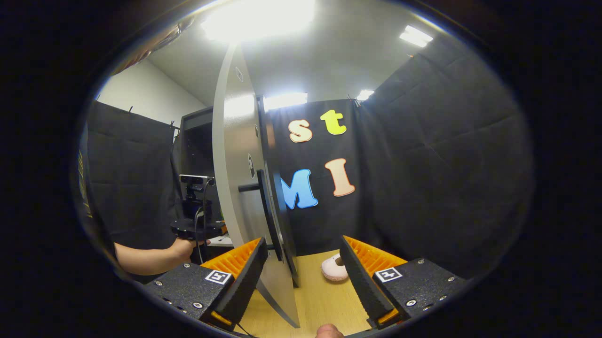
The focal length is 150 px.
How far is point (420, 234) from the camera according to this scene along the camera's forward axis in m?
0.615

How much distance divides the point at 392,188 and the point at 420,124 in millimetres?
509

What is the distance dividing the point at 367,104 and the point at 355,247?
1.282 meters

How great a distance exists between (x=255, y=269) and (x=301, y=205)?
0.916m

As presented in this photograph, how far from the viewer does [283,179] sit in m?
1.079

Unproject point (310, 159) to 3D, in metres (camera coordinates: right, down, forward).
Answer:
(0.066, -0.114, 1.122)

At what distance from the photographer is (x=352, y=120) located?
1.209 meters

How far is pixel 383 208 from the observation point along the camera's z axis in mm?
917

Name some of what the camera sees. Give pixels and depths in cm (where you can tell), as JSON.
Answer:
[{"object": "cabinet door", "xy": [235, 188]}, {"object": "wooden table", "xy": [324, 300]}, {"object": "pale toy", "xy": [334, 270], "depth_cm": 50.8}]

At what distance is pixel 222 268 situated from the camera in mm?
77

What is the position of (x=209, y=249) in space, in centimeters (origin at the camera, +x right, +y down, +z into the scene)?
(-37.8, 36.1, 45.4)

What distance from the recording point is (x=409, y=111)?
641 mm

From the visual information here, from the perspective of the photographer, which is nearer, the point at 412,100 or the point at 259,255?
the point at 259,255

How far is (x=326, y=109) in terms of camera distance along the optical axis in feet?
4.093

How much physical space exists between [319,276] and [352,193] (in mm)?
689

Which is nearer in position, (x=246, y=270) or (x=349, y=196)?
(x=246, y=270)

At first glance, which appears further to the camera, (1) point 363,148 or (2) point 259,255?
(1) point 363,148

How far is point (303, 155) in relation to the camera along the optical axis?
1.135 meters
